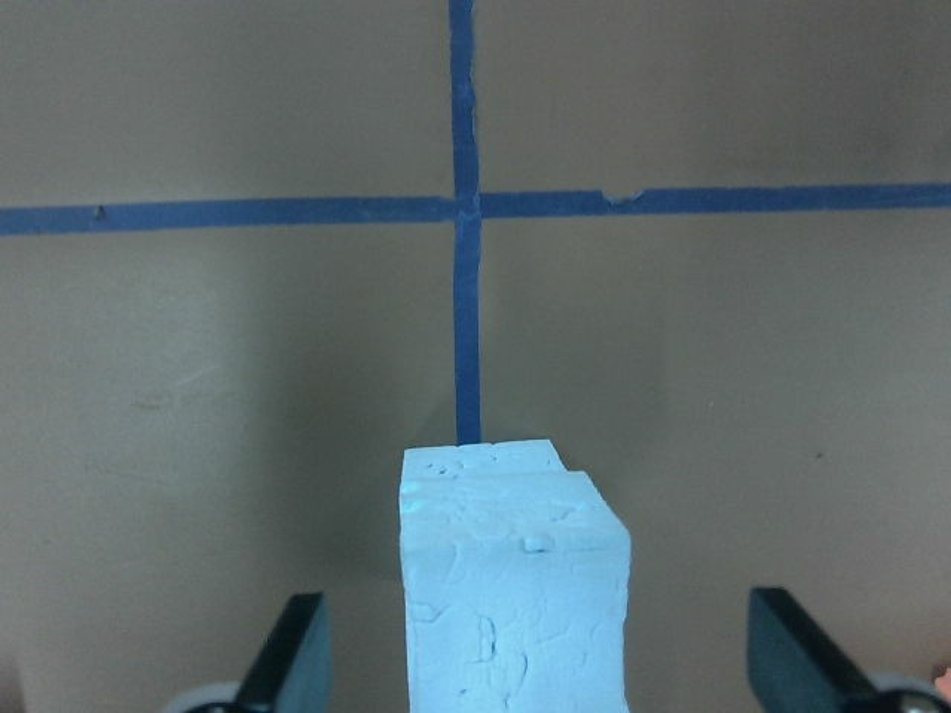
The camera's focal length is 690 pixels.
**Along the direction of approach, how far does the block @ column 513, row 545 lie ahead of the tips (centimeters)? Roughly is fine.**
5 cm

